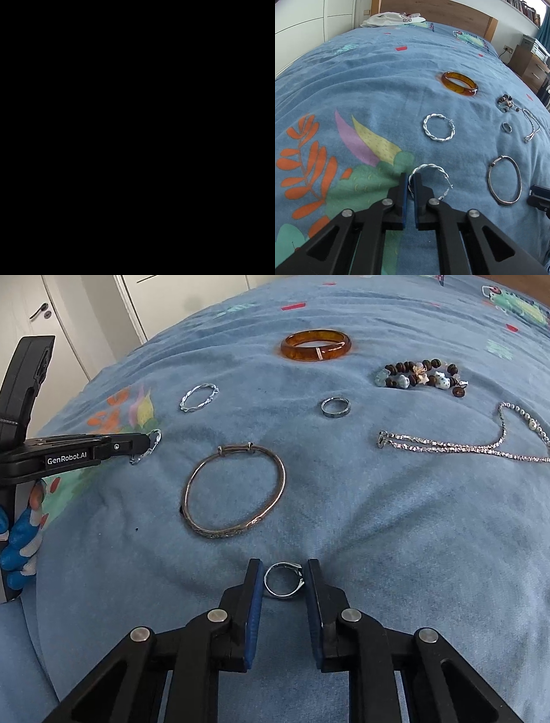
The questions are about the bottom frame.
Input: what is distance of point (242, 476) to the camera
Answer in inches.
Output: 6.2 inches
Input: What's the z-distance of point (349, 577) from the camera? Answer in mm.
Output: 104 millimeters
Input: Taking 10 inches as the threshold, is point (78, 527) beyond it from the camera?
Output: No
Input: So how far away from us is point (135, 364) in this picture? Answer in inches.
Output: 15.8 inches
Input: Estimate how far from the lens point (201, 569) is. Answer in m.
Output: 0.126 meters
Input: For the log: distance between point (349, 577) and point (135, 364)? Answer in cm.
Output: 52.8 centimeters
